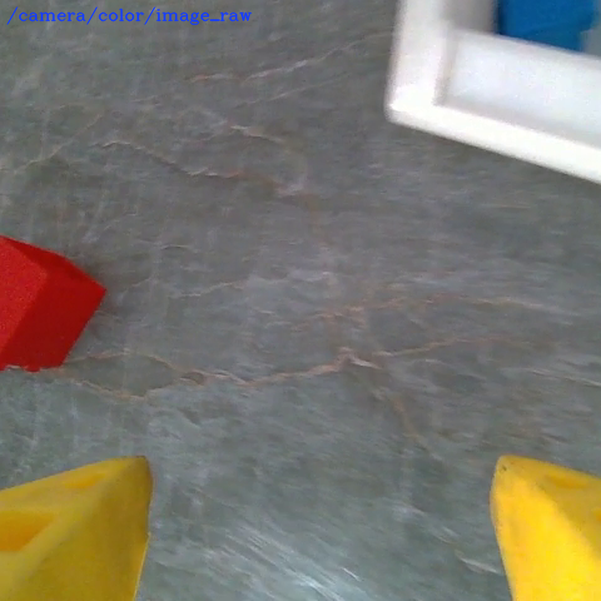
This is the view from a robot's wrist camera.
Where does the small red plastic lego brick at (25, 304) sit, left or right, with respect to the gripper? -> Relative to the end effector, the small red plastic lego brick at (25, 304) falls on the left.
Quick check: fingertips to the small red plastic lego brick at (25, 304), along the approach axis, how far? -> Only counting the approach direction, the small red plastic lego brick at (25, 304) is forward of the fingertip plane by 8.5 cm.
